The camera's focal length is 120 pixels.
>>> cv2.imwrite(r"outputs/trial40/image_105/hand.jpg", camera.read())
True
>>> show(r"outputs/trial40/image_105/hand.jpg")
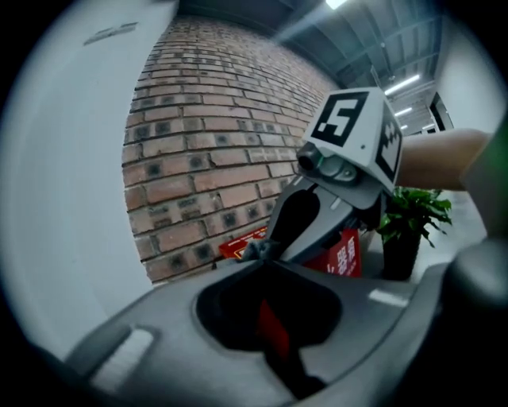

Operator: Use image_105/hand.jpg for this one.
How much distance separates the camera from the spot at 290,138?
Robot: About 0.484 m.
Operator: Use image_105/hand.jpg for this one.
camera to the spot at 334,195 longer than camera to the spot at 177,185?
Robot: No.
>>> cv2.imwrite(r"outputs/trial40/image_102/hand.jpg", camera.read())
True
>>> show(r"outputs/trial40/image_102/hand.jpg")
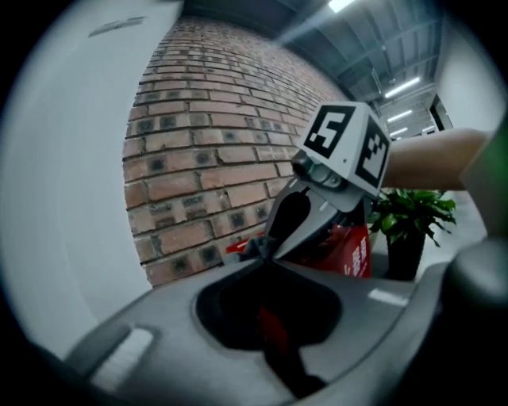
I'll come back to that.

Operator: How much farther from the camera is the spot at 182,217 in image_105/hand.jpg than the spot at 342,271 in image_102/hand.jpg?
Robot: 0.092 m.
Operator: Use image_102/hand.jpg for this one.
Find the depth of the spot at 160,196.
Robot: About 0.221 m.
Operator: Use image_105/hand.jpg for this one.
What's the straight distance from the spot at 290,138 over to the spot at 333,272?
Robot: About 0.514 m.
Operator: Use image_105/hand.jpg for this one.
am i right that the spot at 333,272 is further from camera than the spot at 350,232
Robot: No.
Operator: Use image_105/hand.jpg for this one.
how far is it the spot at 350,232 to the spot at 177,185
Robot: About 0.456 m.
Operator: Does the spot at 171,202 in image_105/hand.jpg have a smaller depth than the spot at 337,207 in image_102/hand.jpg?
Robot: No.
